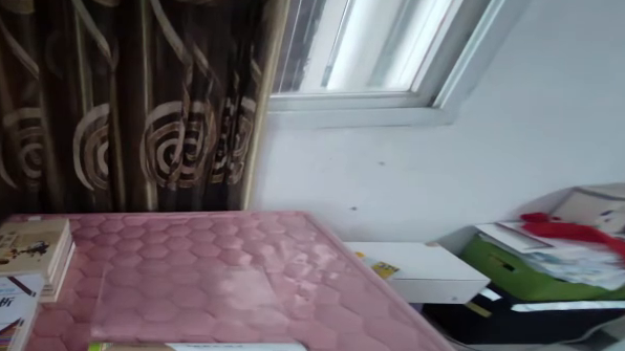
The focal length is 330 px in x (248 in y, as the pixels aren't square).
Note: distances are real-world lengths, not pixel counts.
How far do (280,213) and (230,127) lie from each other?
0.312 metres

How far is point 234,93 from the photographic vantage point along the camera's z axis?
763 mm

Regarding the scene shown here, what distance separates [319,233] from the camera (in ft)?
2.760

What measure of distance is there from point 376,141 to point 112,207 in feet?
2.556

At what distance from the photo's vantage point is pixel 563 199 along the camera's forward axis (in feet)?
5.373

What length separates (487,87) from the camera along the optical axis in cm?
119.5

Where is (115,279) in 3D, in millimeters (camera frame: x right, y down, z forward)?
(-317, 236, 499)

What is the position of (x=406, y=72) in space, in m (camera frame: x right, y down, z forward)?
(0.223, -0.380, 1.318)

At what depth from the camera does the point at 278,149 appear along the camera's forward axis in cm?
104.8

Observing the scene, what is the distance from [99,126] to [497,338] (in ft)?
5.328

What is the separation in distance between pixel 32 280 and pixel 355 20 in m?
1.358

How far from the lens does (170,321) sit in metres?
0.437

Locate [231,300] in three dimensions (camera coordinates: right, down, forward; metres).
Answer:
(-0.109, 0.270, 0.532)

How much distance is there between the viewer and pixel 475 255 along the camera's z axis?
156.4 centimetres

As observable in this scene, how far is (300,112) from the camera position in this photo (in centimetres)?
104.4

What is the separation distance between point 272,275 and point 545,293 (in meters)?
1.122

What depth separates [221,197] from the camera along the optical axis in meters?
0.890

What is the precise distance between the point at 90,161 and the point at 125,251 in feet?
0.968
